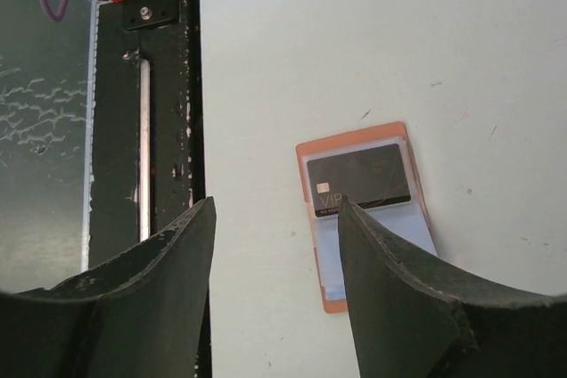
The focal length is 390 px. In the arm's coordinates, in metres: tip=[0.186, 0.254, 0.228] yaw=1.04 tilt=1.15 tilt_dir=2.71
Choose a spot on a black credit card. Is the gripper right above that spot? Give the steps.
Black credit card: pixel (361, 175)
Going straight down, the gripper lands at: (326, 236)
Gap right in the image ≈ 0.033 m
Gap up in the image ≈ 0.054 m
Image right, in the arm's axes = (cos(yaw), sin(yaw)) = (cos(1.04), sin(1.04)) = (0.506, 0.862)
Image up, in the arm's axes = (-sin(yaw), cos(yaw)) = (-0.862, 0.506)
Move = gap right × image right + gap up × image up = 0.033 × (0.506, 0.862) + 0.054 × (-0.862, 0.506) = (-0.030, 0.056) m
New position = tip + move = (0.186, 0.254) + (-0.030, 0.056) = (0.156, 0.310) m
Length of the move = √((-0.030)² + 0.056²) = 0.064 m
Lined up (within 0.02 m)? 0.064 ≥ 0.02, so no
